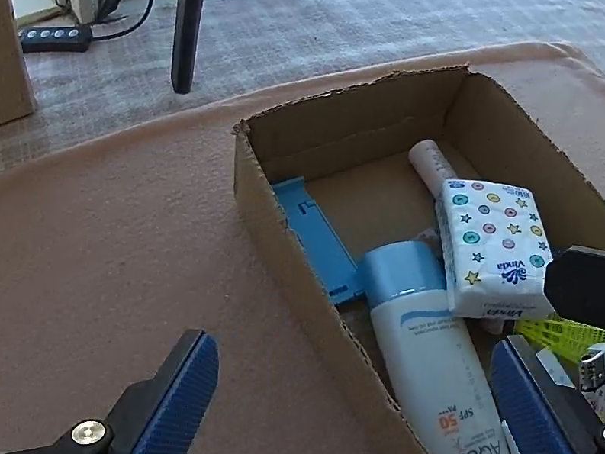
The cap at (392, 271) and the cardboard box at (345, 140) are 4 inches apart.
